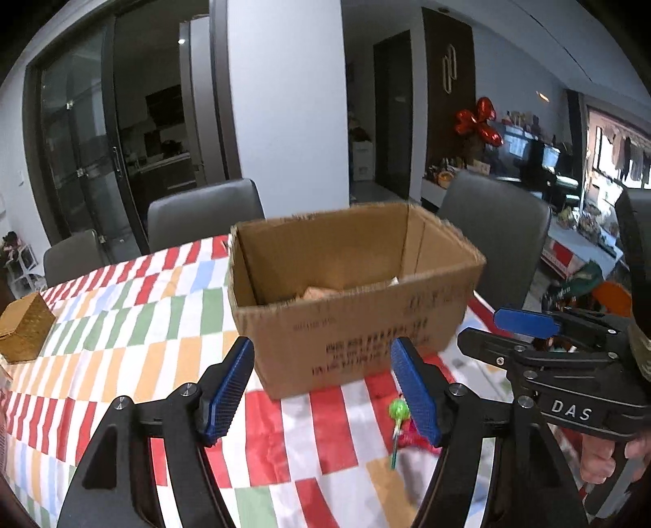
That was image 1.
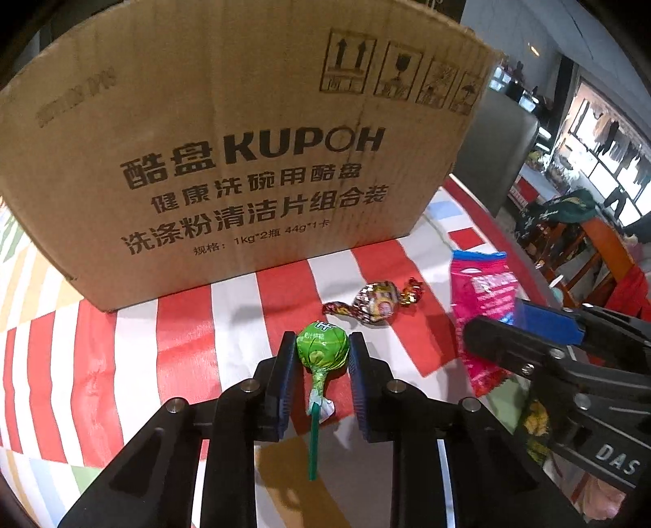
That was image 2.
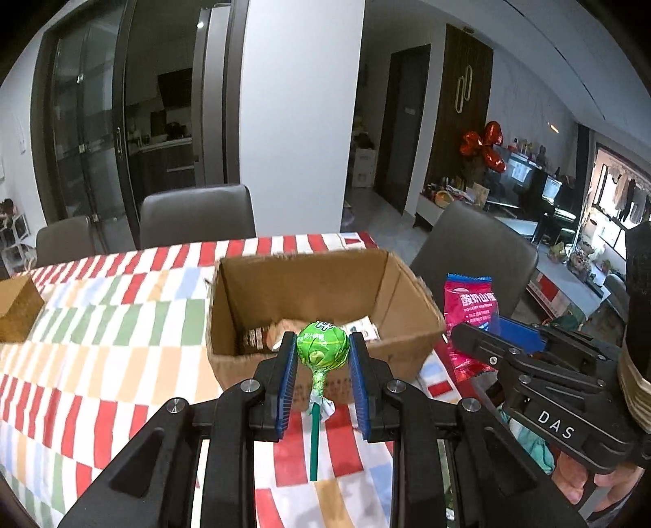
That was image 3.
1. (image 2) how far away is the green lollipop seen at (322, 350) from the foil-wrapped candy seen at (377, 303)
~4.6 cm
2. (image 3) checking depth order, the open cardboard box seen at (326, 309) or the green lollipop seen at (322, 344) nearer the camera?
the green lollipop
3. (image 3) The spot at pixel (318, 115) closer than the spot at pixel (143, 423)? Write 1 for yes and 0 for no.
0
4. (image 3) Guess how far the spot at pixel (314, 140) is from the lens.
~119.1 cm
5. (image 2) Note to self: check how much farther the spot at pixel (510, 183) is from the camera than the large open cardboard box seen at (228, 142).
~35.3 cm
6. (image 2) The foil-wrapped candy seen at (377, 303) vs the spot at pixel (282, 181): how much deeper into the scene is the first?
~3.7 cm
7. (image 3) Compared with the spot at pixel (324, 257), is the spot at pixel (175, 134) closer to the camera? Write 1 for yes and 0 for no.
0
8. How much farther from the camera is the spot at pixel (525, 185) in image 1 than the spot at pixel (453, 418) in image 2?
224.2 cm
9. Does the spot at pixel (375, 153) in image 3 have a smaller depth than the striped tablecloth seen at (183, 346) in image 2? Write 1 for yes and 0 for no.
0
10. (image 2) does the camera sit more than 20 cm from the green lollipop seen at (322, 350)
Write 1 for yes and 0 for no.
0
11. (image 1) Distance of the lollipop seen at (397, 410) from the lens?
~22.1 cm
